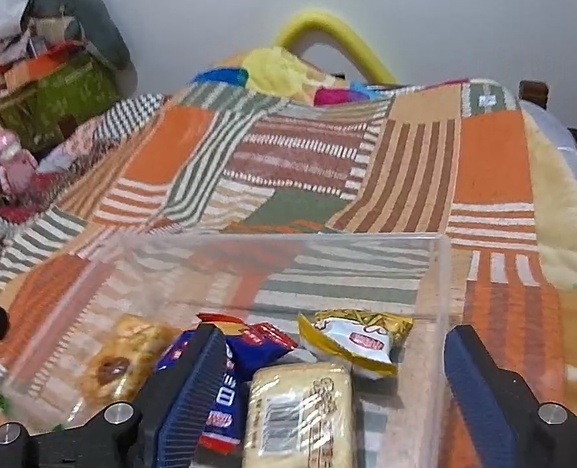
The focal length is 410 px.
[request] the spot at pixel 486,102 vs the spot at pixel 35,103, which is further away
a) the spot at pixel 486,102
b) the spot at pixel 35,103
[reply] b)
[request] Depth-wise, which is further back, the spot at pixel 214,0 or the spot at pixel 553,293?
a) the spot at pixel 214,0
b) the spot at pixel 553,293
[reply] a)
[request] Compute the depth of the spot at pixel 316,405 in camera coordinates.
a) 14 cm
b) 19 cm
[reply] b)
